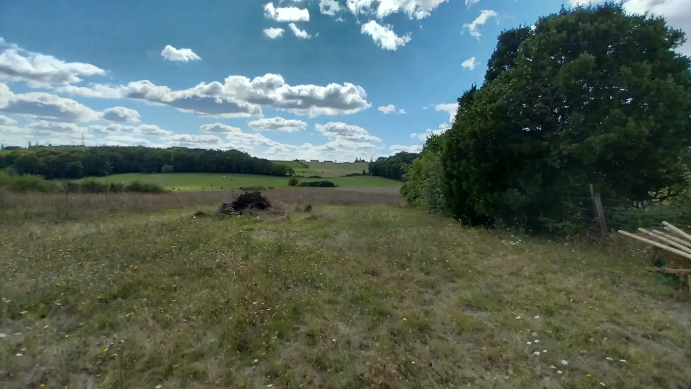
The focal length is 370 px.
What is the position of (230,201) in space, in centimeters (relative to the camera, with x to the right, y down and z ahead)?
(-599, 34, 1927)

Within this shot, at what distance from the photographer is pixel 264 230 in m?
10.4

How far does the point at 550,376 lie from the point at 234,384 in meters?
2.69

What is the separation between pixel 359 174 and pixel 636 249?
1720 inches

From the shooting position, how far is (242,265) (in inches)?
250

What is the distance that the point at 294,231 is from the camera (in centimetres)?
1034

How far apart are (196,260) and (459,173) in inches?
303

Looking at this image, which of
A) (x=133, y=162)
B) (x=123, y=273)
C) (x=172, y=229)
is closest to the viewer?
(x=123, y=273)

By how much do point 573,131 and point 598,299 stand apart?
451cm

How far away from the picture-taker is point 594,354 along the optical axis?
3.52 m

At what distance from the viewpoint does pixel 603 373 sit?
3211 mm

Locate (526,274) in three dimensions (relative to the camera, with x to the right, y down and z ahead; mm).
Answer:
(2896, 1276, 5945)

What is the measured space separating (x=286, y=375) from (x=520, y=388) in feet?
6.37

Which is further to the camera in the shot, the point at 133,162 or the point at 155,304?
the point at 133,162

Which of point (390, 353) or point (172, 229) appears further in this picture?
point (172, 229)

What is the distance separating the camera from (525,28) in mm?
12367

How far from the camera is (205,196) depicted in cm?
2130

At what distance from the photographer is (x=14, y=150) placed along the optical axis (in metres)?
27.6

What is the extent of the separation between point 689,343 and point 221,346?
465 centimetres

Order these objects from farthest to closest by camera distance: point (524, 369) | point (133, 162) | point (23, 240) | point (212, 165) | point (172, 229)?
1. point (212, 165)
2. point (133, 162)
3. point (172, 229)
4. point (23, 240)
5. point (524, 369)

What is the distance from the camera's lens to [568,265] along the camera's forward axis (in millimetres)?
6387

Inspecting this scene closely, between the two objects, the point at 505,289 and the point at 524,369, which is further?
the point at 505,289

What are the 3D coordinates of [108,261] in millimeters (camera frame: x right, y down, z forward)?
(-4183, 1180, 6531)
